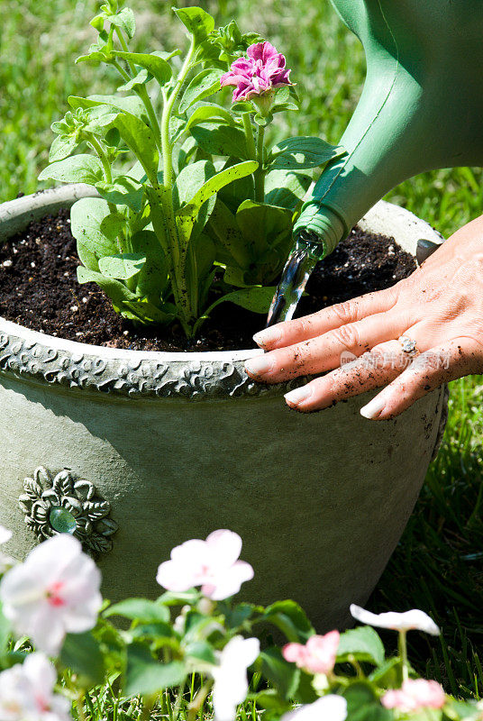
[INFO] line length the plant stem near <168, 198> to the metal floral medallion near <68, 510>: 18 cm.
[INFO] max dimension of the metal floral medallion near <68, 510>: 6 cm.
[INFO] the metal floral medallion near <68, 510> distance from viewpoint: 69 cm.
